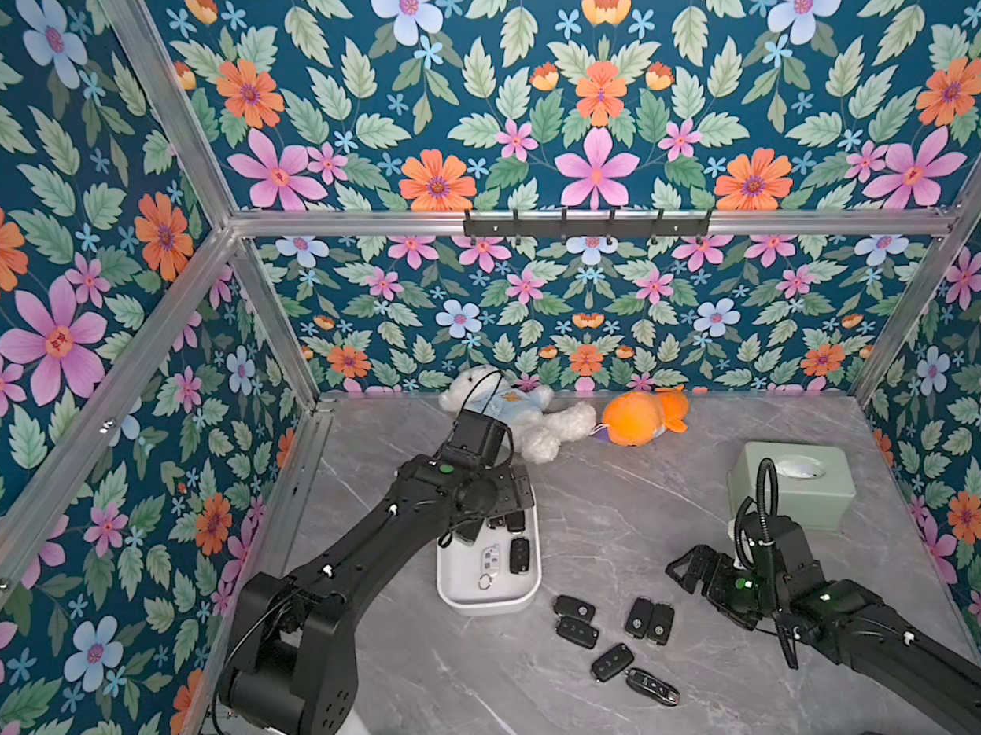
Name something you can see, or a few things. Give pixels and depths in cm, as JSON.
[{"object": "orange plush fish", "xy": [628, 417], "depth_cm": 108.7}, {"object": "black key", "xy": [579, 632], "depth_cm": 88.7}, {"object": "black flip key", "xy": [617, 660], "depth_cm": 86.0}, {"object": "black key", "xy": [563, 604], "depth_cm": 92.1}, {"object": "black chrome key lowest", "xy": [653, 688], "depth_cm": 83.2}]
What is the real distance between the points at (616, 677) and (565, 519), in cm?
28.7
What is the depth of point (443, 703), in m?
0.843
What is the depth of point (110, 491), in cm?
73.5
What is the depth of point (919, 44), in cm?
76.3
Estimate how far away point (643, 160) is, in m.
0.886
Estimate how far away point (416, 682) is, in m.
0.859
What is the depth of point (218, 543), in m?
0.968
